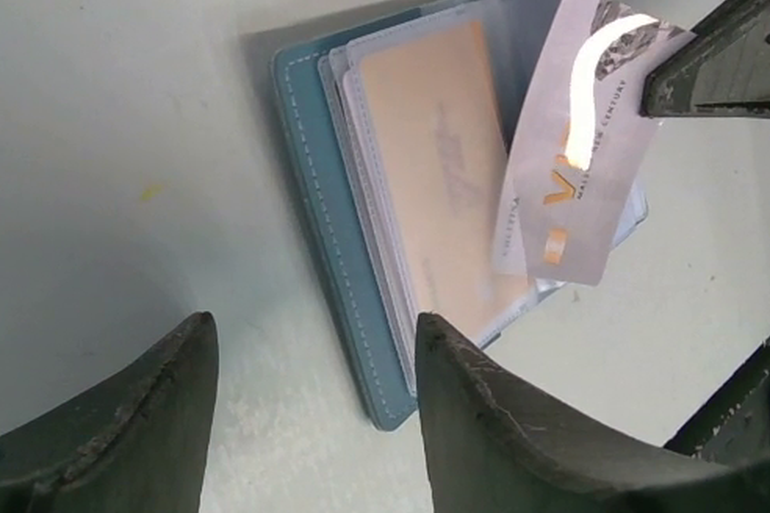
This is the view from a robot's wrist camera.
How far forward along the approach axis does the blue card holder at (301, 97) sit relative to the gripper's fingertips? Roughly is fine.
About 2 in.
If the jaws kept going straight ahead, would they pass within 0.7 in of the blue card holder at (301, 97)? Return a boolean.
False
